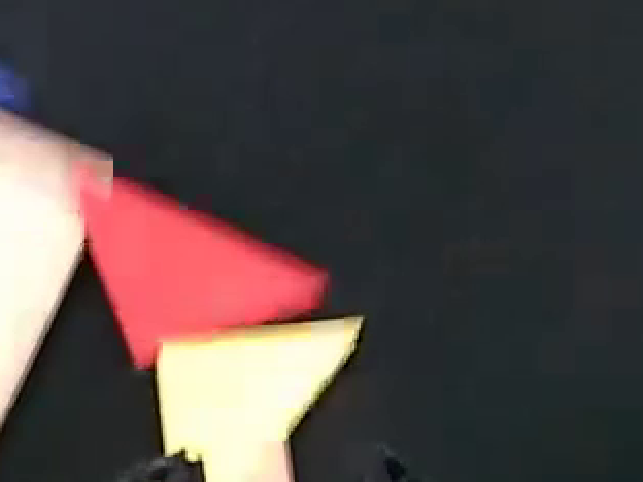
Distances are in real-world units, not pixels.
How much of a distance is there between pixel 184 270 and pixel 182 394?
0.041 meters

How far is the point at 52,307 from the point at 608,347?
19.3 cm

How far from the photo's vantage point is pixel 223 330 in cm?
30.7

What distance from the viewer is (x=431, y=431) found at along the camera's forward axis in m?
0.315

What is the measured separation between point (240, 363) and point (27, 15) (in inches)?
5.46

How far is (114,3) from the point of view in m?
0.329

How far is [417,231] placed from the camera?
0.330 metres

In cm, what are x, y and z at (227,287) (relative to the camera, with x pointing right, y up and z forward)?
(-3.1, -1.5, 31.0)

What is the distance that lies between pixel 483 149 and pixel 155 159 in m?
0.116

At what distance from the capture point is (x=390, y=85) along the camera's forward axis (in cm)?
34.1

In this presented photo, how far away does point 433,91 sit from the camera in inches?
13.55

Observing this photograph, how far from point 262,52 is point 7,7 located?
8.8 centimetres

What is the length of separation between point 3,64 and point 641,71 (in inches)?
9.04

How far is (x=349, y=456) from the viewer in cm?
30.7

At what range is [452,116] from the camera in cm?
34.3

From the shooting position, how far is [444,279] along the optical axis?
12.92 inches

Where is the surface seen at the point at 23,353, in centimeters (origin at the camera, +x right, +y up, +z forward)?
(-9.6, -3.6, 29.4)

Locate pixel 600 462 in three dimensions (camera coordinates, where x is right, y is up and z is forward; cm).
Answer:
(9.6, -7.7, 32.5)
